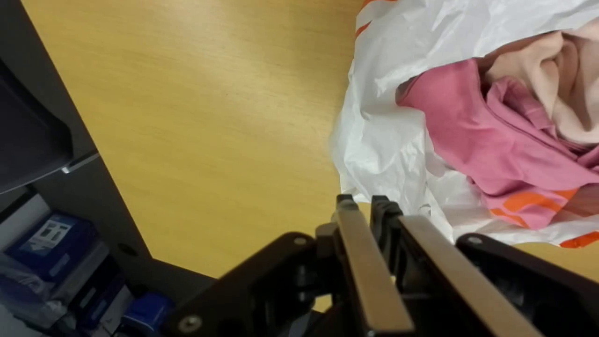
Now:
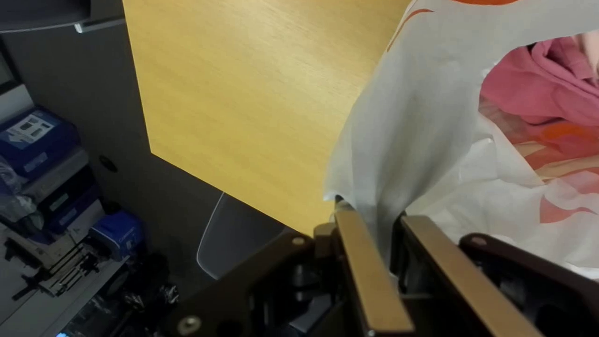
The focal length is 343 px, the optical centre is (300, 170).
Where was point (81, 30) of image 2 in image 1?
[68, 170]
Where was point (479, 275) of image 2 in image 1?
on the gripper
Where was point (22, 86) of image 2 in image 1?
[37, 195]
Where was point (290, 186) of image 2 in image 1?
hidden
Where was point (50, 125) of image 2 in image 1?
[68, 226]
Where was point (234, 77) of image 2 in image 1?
[206, 188]
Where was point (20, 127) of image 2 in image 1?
[41, 234]
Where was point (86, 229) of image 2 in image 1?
[118, 318]
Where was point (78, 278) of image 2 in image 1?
out of view
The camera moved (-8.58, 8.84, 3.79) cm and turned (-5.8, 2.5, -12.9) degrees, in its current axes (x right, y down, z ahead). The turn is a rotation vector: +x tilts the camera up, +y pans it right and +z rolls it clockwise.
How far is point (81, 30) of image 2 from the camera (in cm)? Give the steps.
Same point in image 1: (68, 170)
Lens distortion: small
Without the rotation = (68, 170) rotated by (5.8, -2.5, 12.9) degrees = (53, 79)
Parallax in y = 79 - 30 = 49 px
Pixels from centre = 79 - 170 = -91 px
Depth = (focal length × move down - pixels from centre × move ahead) / parallax = (343 × 8.84 - (-91) × 3.79) / 49 = (3032.12 - (-344.89)) / 49 = 3377.01 / 49 = 68.9 cm
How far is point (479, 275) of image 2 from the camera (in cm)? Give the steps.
Same point in image 1: it moves with the camera, so can't triangulate
Depth ≈ 9.3 cm
